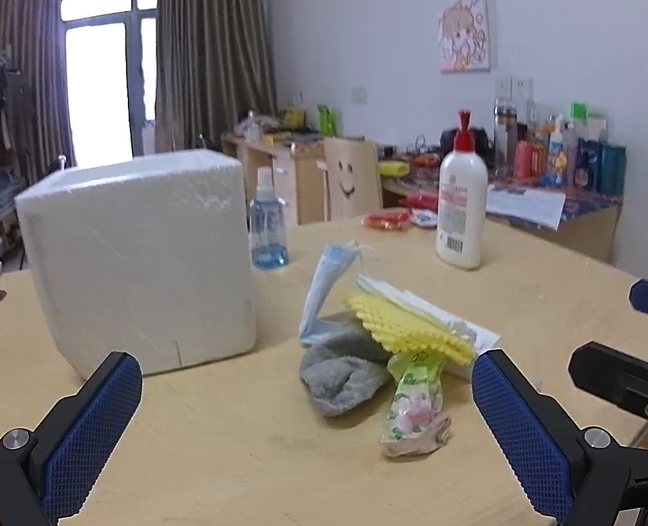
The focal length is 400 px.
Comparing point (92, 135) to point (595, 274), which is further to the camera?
point (92, 135)

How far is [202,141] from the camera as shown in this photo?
3.129 meters

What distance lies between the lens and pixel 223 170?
0.272 meters

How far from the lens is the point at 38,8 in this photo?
2.333m

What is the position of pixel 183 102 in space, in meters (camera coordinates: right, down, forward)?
(-1.271, -1.442, 3.238)

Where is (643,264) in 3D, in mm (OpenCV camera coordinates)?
(933, 22, 886)

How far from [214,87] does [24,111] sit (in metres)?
1.793

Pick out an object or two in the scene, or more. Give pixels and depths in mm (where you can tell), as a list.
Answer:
- tabletop [239,485]: 204 mm
- white lotion bottle [462,201]: 456 mm
- clear blue bottle [269,227]

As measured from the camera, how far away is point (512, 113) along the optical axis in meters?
1.058

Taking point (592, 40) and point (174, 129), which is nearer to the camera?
point (592, 40)

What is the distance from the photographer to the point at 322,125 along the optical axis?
8.436ft

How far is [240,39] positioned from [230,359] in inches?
146.22

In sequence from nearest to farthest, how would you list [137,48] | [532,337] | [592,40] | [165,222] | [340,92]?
[165,222] < [532,337] < [592,40] < [340,92] < [137,48]

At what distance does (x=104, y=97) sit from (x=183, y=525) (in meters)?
3.897

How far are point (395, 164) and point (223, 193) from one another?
882mm

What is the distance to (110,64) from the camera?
2995mm

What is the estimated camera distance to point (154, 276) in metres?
0.273

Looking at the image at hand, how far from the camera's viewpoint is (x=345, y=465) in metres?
0.220
